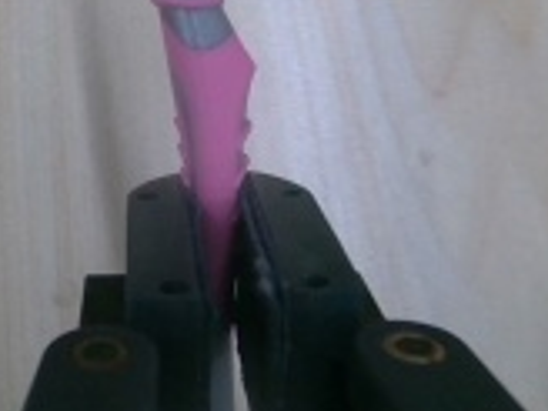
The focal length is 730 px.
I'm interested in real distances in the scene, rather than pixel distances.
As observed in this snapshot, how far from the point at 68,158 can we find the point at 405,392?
11.2 cm

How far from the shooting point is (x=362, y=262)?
165 millimetres

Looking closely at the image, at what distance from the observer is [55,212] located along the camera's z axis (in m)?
0.158

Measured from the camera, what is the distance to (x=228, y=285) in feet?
0.332

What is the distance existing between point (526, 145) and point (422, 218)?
29 millimetres

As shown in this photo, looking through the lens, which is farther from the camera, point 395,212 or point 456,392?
point 395,212

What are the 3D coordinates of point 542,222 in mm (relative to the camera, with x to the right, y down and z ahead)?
(57, 4, 170)

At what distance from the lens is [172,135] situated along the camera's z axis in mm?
163

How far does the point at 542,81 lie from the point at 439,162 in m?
0.030

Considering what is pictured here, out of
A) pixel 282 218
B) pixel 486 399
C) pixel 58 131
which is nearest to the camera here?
pixel 486 399

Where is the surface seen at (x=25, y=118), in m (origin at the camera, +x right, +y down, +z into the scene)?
(-0.057, -0.020, 0.160)

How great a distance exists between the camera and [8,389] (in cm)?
15.2

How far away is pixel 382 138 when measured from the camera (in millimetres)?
169

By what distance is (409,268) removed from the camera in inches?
6.52

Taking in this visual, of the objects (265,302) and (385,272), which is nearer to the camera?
(265,302)

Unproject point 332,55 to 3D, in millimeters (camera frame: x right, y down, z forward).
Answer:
(13, -34, 170)

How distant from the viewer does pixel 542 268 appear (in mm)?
169

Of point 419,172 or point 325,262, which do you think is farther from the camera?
point 419,172

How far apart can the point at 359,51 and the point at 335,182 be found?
0.031m

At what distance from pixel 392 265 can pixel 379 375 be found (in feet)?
0.320

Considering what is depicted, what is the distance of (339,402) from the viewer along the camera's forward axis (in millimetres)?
80

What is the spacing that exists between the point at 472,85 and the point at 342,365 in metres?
0.110

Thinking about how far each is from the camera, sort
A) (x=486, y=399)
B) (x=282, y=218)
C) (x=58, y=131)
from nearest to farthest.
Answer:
(x=486, y=399) → (x=282, y=218) → (x=58, y=131)
